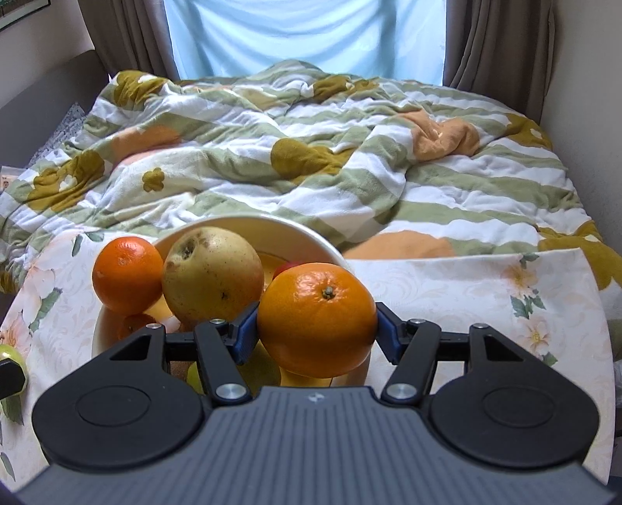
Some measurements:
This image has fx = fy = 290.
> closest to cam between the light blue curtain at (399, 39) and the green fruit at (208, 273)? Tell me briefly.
Going with the green fruit.
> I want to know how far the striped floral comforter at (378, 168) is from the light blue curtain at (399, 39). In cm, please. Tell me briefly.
Close to 92.4 cm.
